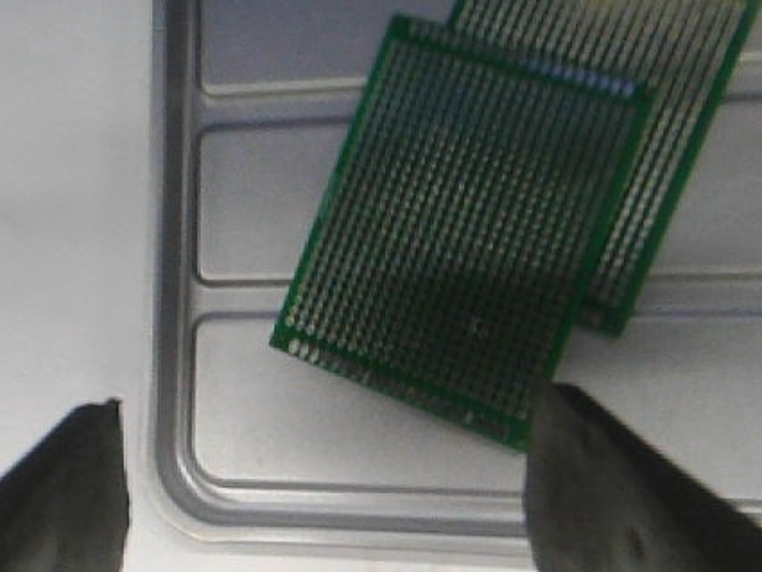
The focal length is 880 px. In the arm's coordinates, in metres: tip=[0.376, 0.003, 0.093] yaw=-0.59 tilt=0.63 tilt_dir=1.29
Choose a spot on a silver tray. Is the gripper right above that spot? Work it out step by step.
Silver tray: pixel (750, 359)
Going straight down, the gripper lands at: (401, 447)
Offset right in the image ≈ 0.072 m
Offset up in the image ≈ 0.015 m
Image right, in the arm's axes = (cos(yaw), sin(yaw)) = (cos(-0.59), sin(-0.59)) = (0.831, -0.556)
Image up, in the arm's axes = (-sin(yaw), cos(yaw)) = (0.556, 0.831)
Move = offset right × image right + offset up × image up = 0.072 × (0.831, -0.556) + 0.015 × (0.556, 0.831) = (0.068, -0.028) m
Target = tip + move = (0.376, 0.003) + (0.068, -0.028) = (0.444, -0.025) m
Distance to move = √(0.068² + (-0.028)²) = 0.074 m
Lined up (within 0.02 m)? 0.074 ≥ 0.02, so no
